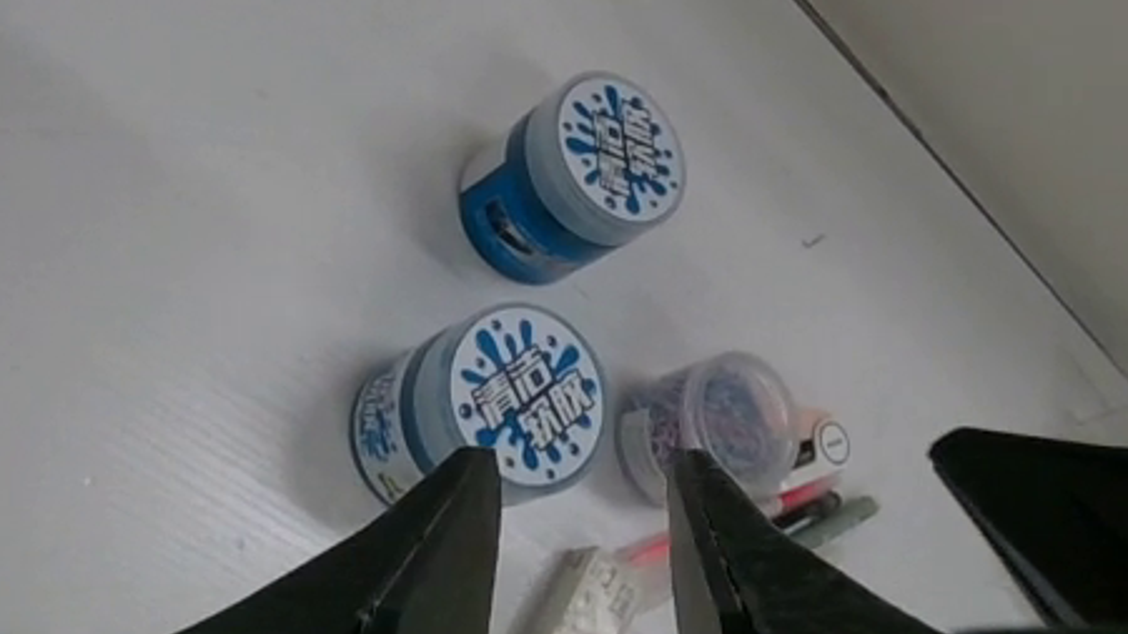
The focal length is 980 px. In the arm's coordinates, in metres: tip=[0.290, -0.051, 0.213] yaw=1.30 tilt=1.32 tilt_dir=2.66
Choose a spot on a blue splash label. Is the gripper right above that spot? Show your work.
Blue splash label: pixel (525, 377)
Going straight down, the gripper lands at: (186, 595)
Gap right in the picture ≈ 0.076 m
Gap up in the picture ≈ 0.068 m
Picture right, in the arm's axes = (cos(yaw), sin(yaw)) = (cos(1.30), sin(1.30)) = (0.267, 0.964)
Picture up, in the arm's axes = (-sin(yaw), cos(yaw)) = (-0.964, 0.267)
Move = gap right × picture right + gap up × picture up = 0.076 × (0.267, 0.964) + 0.068 × (-0.964, 0.267) = (-0.045, 0.091) m
Goal = tip + move = (0.290, -0.051) + (-0.045, 0.091) = (0.245, 0.040) m
Length of the move = √((-0.045)² + 0.091²) = 0.102 m
Lined up (within 0.02 m)? 0.102 ≥ 0.02, so no
